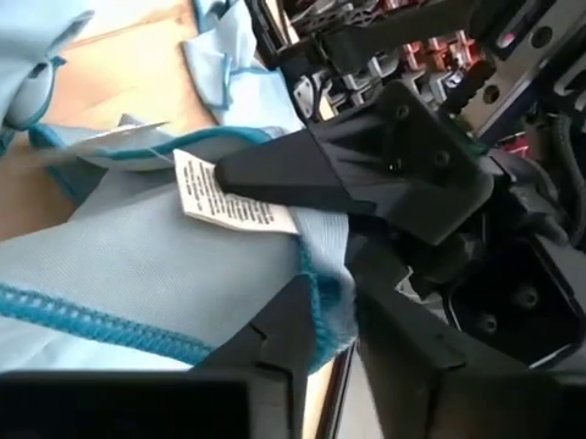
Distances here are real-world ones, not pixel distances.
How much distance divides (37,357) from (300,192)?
0.750 ft

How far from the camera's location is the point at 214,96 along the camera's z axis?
0.459m

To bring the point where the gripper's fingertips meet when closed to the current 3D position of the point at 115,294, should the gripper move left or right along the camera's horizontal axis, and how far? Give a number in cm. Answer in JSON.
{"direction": "left", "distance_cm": 5.9}

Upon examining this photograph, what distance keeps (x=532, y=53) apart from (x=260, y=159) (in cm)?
9.0

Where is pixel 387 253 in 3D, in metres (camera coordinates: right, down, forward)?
(0.035, 0.012, 0.146)

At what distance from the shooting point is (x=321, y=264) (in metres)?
0.116

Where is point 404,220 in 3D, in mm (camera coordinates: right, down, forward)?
(38, 0, 133)

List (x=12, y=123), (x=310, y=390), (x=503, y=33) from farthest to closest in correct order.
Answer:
(x=310, y=390)
(x=12, y=123)
(x=503, y=33)

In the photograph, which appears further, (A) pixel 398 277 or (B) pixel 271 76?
(B) pixel 271 76

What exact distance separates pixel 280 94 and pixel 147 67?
23.6cm

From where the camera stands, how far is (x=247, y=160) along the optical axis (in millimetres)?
119

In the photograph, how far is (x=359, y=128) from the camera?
5.38 inches

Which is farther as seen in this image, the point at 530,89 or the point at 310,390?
the point at 310,390

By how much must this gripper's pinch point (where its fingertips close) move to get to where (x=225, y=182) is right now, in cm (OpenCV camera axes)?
(-3.0, -3.0, 0.7)

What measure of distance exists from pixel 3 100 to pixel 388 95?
0.240 m

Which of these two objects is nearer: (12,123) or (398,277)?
(398,277)

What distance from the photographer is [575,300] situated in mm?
126

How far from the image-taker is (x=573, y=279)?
13.1 centimetres

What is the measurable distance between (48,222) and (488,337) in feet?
0.927

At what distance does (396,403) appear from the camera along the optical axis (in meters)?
0.075

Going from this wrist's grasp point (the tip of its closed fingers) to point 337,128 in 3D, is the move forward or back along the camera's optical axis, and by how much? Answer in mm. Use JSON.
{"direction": "forward", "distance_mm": 26}

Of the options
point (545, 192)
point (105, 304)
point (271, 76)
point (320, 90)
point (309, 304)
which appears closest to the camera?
point (309, 304)

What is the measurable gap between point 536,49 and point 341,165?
70 mm

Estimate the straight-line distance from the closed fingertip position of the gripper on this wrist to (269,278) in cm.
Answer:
2.1

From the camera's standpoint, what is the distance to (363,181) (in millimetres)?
121

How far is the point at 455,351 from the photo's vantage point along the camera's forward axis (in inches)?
2.47

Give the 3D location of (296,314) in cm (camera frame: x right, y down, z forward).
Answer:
(0.1, 1.9, 7.8)
